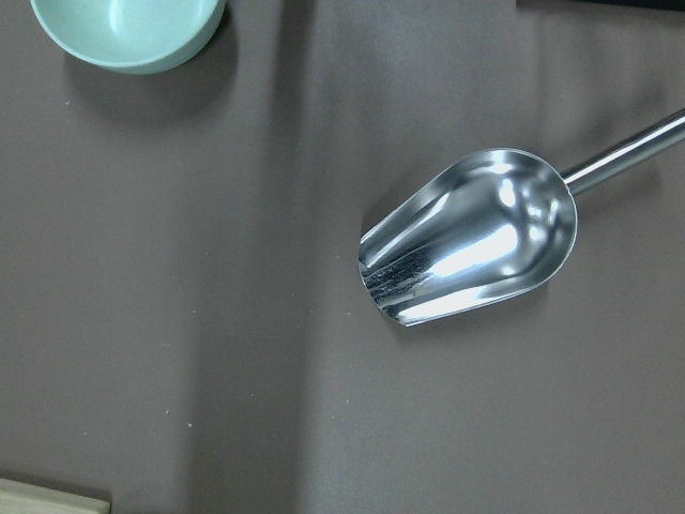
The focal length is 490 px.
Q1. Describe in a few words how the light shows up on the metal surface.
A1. Bright, glossy reflections

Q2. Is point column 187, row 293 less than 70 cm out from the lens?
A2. Yes

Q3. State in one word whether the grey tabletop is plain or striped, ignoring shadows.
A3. Plain

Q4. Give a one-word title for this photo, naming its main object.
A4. Scoop

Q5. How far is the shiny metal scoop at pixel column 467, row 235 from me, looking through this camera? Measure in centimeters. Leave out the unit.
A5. 34.2

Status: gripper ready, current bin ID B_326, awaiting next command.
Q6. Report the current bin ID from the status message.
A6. B_326

